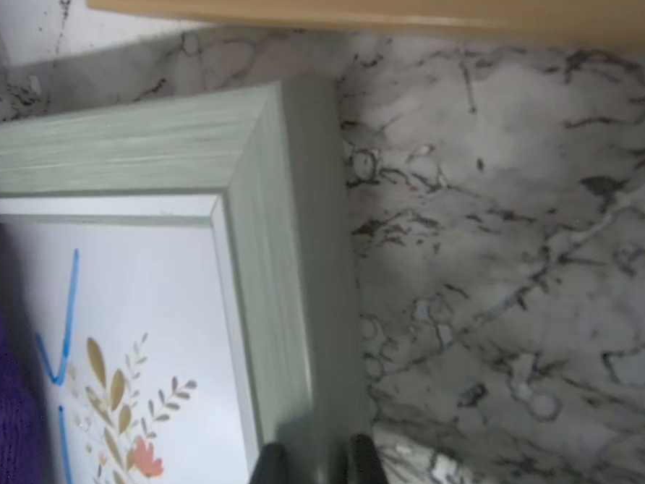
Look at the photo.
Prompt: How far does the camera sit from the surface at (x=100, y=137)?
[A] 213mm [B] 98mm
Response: [B] 98mm

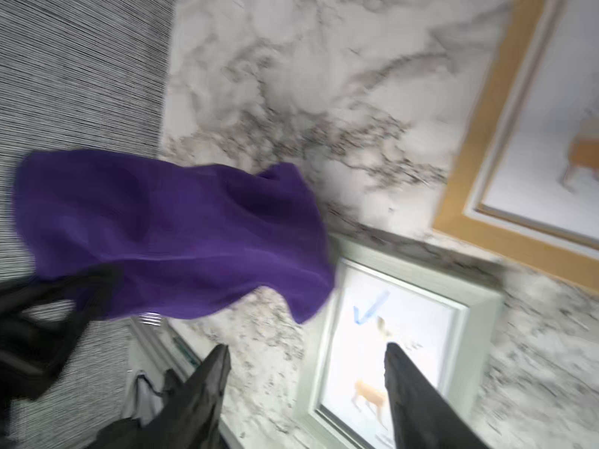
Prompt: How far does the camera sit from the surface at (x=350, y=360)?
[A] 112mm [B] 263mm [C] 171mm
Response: [B] 263mm

